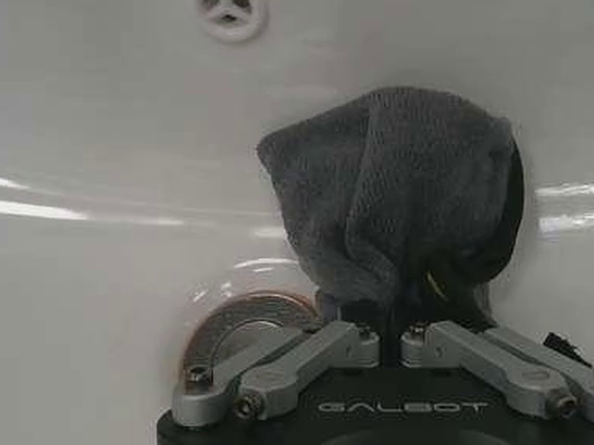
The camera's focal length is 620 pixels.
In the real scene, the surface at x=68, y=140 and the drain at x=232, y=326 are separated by 4 in, point to point.
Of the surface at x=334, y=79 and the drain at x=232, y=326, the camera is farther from the drain at x=232, y=326.
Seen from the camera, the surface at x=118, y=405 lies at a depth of 11 in.
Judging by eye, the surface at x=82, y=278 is 11 in from the camera.
